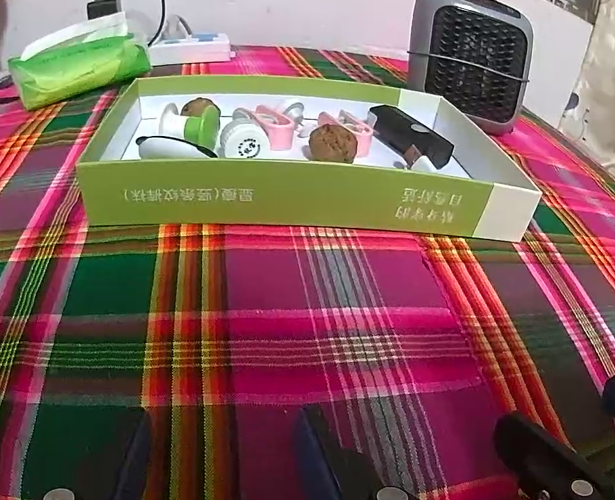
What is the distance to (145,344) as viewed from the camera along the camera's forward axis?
0.14 meters

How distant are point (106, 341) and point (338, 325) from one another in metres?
0.09

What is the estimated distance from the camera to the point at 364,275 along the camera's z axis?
0.606ft

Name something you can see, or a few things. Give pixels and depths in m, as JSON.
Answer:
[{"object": "green tissue pack", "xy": [79, 70], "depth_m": 0.335}, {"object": "power strip", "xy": [190, 47], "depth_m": 0.446}, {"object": "plaid cloth", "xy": [224, 314], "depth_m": 0.155}, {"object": "black case", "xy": [413, 138], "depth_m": 0.269}, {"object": "brown walnut", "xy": [334, 145], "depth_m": 0.244}, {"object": "grey fan heater", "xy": [471, 57], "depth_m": 0.332}]

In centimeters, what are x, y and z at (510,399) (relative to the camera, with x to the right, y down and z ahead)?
(8.2, 5.4, 14.2)

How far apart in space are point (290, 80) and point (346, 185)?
14.5 cm

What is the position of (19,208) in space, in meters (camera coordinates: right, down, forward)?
(-0.161, -0.030, 0.196)

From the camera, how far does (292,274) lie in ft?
0.58

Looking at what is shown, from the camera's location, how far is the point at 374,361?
5.82 inches

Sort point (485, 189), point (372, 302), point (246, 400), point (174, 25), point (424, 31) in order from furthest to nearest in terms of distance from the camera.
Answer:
point (174, 25) > point (424, 31) > point (485, 189) > point (372, 302) > point (246, 400)

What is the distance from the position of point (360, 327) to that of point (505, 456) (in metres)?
0.07

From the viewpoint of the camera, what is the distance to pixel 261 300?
6.42 inches

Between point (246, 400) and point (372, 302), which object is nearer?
point (246, 400)

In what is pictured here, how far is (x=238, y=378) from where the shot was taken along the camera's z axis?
133 millimetres

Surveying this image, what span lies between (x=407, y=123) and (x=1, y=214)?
0.877ft

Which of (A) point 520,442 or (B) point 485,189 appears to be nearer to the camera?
(A) point 520,442

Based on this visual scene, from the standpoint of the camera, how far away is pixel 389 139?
28.9 cm

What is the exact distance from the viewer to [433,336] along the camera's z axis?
162 millimetres
